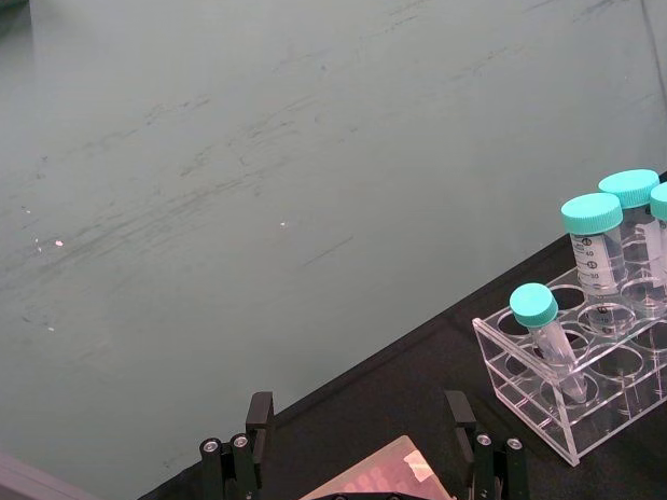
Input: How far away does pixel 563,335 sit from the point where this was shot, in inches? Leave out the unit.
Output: 12.7
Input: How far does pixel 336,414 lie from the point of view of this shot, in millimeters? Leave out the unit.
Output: 503
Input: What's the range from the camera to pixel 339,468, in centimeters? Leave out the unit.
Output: 44.0
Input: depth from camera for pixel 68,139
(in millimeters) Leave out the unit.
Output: 612
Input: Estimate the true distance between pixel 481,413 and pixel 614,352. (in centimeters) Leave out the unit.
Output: 14.7
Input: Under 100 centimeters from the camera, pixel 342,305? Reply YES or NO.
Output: YES
